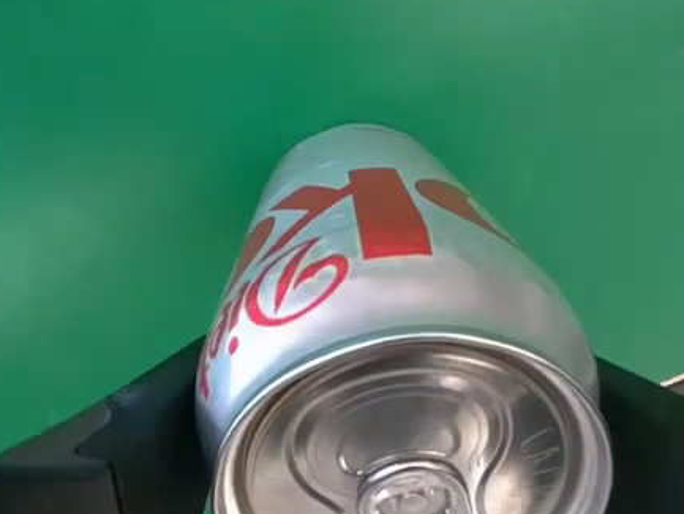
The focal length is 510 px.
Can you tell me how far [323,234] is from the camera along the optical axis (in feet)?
0.326

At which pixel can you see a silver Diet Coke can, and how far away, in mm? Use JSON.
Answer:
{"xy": [381, 296], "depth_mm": 83}

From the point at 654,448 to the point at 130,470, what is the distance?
0.229ft

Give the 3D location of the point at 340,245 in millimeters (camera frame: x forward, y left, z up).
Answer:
(94, 0, 2)

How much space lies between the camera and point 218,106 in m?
0.169

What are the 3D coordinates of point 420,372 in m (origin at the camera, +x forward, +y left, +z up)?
(0.084, -0.013, -0.019)

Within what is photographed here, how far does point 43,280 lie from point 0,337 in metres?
0.032

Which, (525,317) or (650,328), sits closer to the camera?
(525,317)

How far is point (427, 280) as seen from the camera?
0.279ft

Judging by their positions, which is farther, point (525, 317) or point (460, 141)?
point (460, 141)

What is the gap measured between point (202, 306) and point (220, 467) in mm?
119

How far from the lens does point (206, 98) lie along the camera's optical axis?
0.168 metres

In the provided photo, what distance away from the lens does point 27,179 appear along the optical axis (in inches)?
6.82

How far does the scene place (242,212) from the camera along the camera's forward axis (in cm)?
18.1

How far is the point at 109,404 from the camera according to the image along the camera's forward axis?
0.071m

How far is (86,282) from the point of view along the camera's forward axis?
0.188 m

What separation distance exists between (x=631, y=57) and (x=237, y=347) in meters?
0.167

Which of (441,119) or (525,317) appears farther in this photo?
(441,119)
